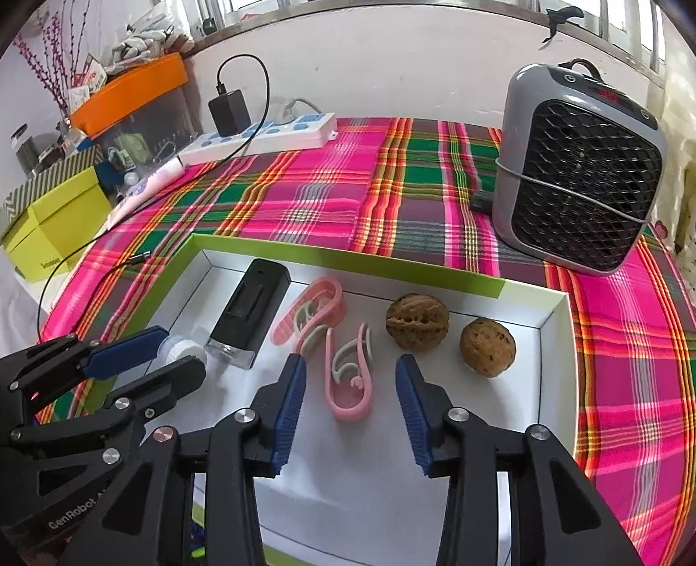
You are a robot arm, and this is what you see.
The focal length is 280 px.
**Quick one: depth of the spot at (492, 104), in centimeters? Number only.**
34.5

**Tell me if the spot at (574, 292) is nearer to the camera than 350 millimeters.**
Yes.

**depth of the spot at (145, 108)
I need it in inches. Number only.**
13.0

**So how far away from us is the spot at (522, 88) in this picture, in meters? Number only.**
0.101

